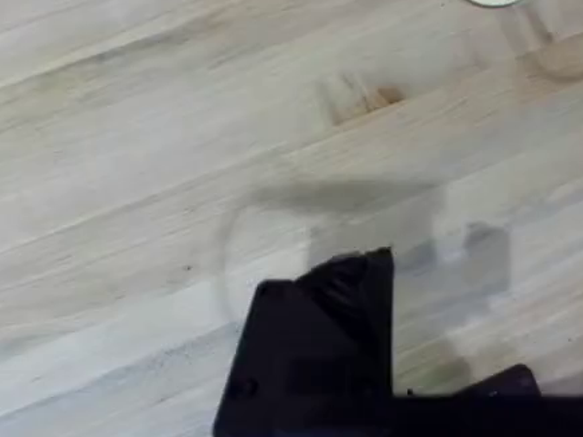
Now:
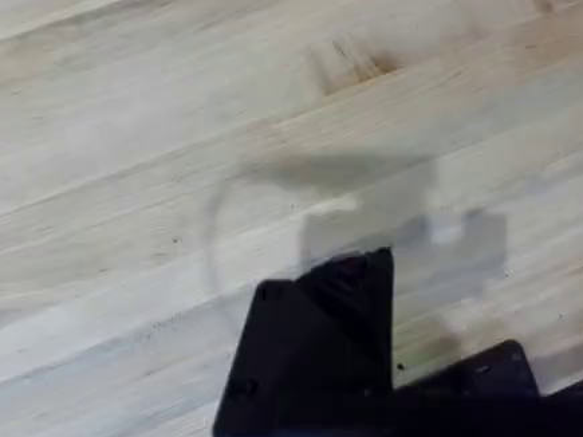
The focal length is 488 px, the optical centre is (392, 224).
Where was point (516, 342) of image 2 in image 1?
[526, 367]
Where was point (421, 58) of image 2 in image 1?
[427, 88]
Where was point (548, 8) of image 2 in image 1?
[549, 39]
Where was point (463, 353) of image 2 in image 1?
[472, 377]
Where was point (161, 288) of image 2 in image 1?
[175, 315]
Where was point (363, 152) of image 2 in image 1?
[372, 179]
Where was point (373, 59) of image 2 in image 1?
[379, 91]
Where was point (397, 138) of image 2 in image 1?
[404, 166]
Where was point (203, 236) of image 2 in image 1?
[215, 263]
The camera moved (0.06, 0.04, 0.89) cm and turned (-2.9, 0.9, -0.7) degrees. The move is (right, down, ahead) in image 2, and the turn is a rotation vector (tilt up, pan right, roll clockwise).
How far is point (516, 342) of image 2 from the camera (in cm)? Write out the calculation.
Same point in image 1: (526, 367)
Lens distortion: small
Corrected for the turn = (526, 367) rotated by (2.9, -0.9, 0.7) degrees = (514, 342)
Shift in x = 514 − 516 = -2 px, too small to triangulate
Estimated depth ≈ 49.2 cm
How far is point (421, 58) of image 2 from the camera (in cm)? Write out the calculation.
Same point in image 1: (427, 88)
Lens distortion: small
Corrected for the turn = (427, 88) rotated by (2.9, -0.9, 0.7) degrees = (422, 62)
Shift in y = 62 − 58 = 4 px, too small to triangulate
Estimated depth ≈ 46.4 cm
